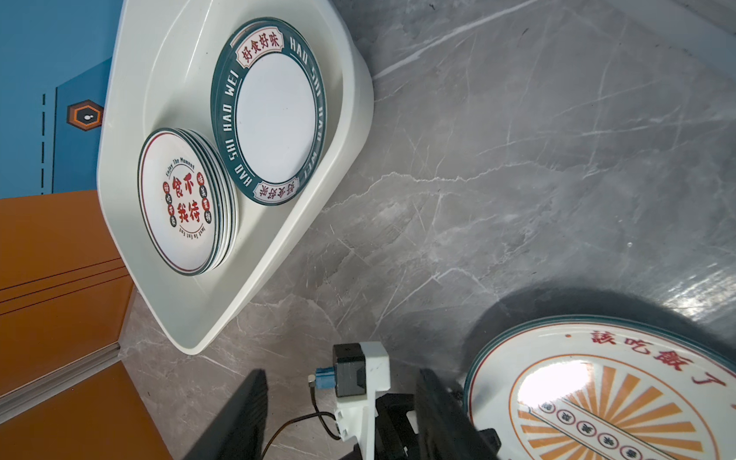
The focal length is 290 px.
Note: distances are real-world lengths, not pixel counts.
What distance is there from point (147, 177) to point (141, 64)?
0.155 meters

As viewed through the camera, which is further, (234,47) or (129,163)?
(129,163)

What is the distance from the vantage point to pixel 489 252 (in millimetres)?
272

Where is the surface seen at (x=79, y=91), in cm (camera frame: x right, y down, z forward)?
(-37.7, -16.9, 34.2)

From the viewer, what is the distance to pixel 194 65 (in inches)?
15.24

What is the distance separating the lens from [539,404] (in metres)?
0.275

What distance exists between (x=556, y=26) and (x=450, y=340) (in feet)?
0.857

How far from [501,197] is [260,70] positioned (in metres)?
0.282

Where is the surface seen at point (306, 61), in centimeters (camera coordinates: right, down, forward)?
(-6.1, -15.4, 27.6)

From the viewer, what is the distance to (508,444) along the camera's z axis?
29.6cm

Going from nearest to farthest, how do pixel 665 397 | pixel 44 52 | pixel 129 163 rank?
1. pixel 665 397
2. pixel 44 52
3. pixel 129 163

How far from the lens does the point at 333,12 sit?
19.4 centimetres

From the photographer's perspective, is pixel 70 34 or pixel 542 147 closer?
pixel 542 147

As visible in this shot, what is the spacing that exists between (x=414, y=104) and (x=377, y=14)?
0.087 meters

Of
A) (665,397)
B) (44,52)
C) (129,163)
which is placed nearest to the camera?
(665,397)

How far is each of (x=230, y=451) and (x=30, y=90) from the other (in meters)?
0.485

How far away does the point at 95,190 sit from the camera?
454 mm

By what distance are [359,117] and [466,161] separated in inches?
4.03

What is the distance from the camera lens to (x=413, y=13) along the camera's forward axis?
256 mm

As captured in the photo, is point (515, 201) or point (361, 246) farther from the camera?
point (361, 246)

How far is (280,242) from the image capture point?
10.30 inches

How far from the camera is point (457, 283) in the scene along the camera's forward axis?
29.2cm

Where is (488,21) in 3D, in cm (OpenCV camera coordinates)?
(9.3, -15.4, 23.4)
